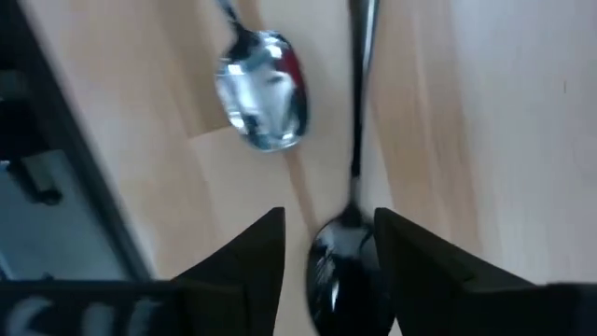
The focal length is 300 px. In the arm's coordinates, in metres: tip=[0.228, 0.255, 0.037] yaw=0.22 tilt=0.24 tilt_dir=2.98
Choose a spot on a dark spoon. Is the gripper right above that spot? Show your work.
Dark spoon: at (338, 266)
Going straight down, the gripper lands at: (341, 187)
Error right in the picture ≈ 0.001 m
Error up in the picture ≈ -0.038 m
Picture right, in the arm's axes = (cos(yaw), sin(yaw)) = (cos(0.22), sin(0.22)) = (0.976, 0.218)
Picture up, in the arm's axes = (-sin(yaw), cos(yaw)) = (-0.218, 0.976)
Move = error right × picture right + error up × picture up = 0.001 × (0.976, 0.218) + (-0.038) × (-0.218, 0.976) = (0.009, -0.037) m
New position = tip + move = (0.228, 0.255) + (0.009, -0.037) = (0.237, 0.218) m
Distance to move = √(0.009² + (-0.037)²) = 0.038 m
Lined up (within 0.02 m)? 0.038 ≥ 0.02, so no
